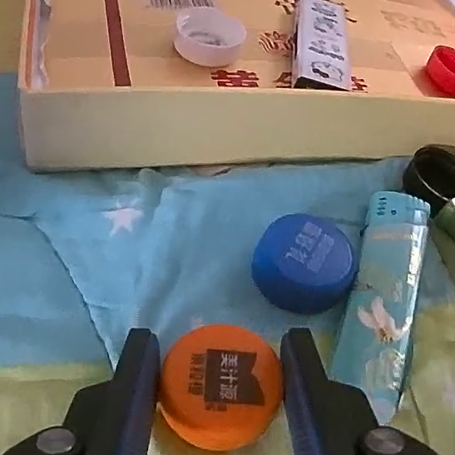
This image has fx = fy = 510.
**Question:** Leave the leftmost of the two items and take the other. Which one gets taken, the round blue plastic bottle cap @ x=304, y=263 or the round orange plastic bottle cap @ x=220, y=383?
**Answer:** The round blue plastic bottle cap.

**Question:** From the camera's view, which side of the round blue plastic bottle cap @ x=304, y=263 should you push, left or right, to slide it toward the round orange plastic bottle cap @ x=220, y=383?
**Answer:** Right.

